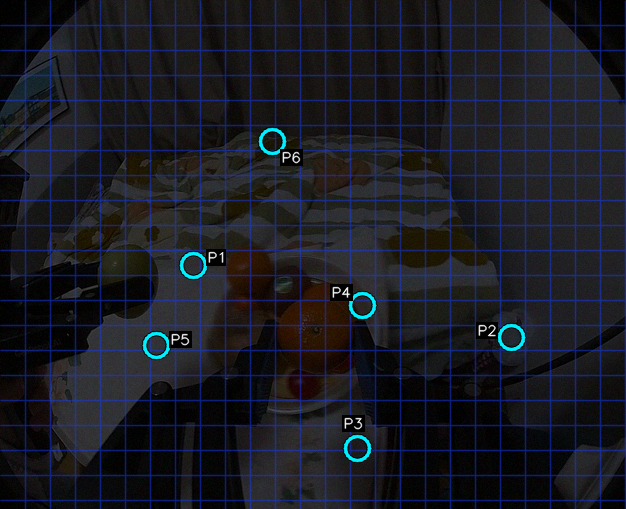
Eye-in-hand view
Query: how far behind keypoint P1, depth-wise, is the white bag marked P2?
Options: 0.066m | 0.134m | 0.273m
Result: 0.066m
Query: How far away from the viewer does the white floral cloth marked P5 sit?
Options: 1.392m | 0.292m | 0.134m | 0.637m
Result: 0.292m
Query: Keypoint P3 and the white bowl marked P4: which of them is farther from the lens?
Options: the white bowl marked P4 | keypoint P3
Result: the white bowl marked P4
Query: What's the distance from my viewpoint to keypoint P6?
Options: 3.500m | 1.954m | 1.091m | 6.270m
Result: 1.091m
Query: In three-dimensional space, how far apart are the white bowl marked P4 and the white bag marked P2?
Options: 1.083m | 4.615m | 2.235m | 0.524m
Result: 0.524m
